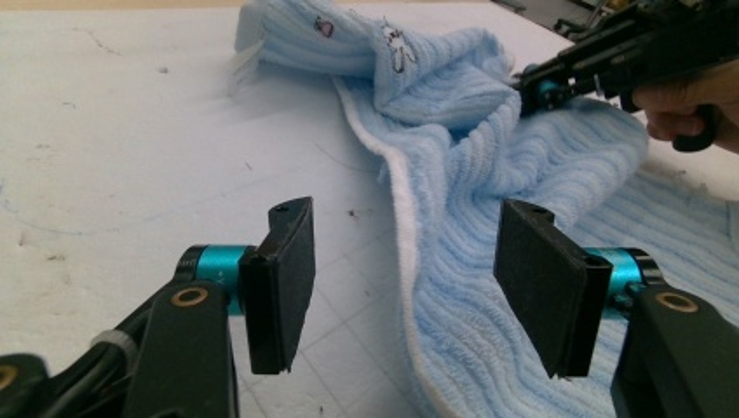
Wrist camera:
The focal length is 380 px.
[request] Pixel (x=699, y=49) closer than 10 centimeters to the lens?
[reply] no
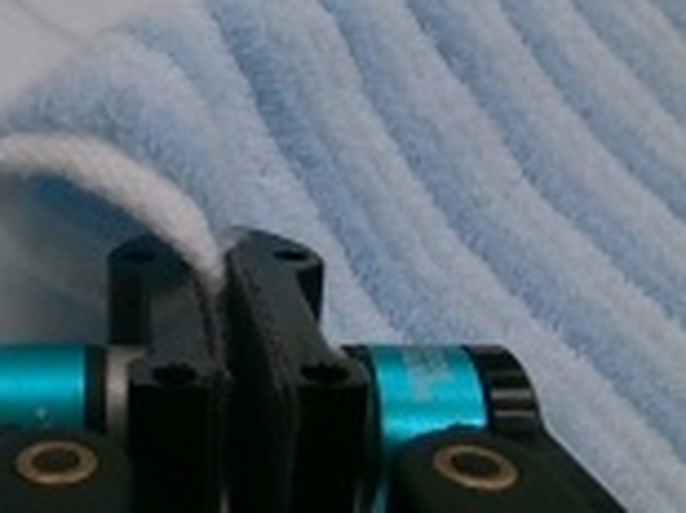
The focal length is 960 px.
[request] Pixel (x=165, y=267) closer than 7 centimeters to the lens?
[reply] no
